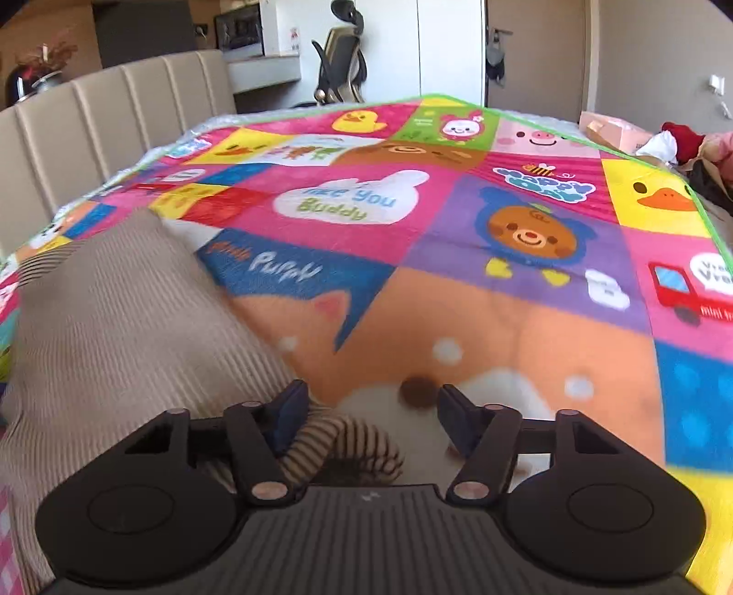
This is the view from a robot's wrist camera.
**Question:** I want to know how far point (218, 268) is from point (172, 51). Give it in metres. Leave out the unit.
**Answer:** 1.745

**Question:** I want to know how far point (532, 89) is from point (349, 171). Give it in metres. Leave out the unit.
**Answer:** 2.408

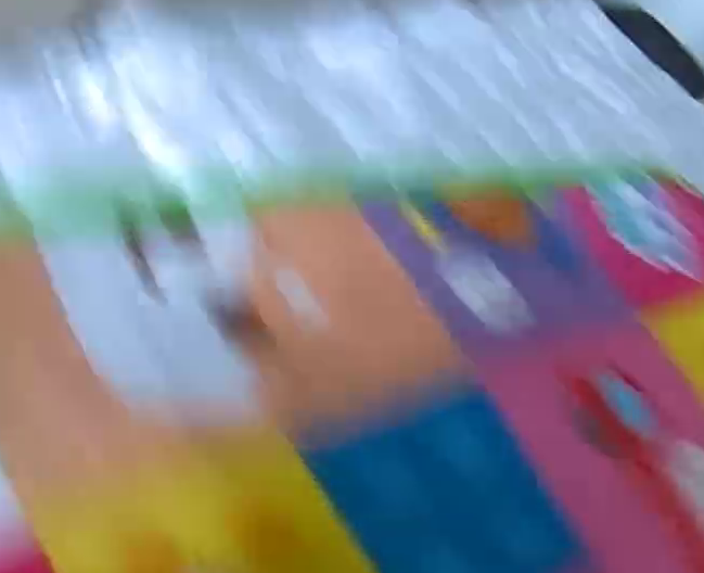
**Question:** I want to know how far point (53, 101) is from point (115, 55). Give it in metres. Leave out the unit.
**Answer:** 0.060

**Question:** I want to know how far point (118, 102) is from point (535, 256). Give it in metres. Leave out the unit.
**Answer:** 0.227

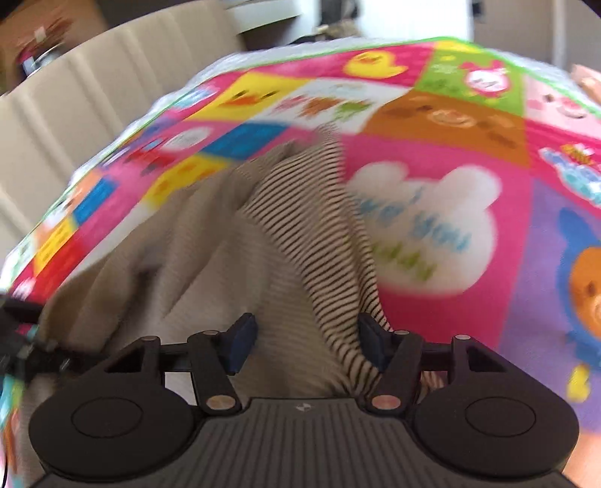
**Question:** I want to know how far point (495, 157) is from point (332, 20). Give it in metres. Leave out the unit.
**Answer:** 1.427

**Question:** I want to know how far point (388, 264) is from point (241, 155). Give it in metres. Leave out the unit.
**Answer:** 0.221

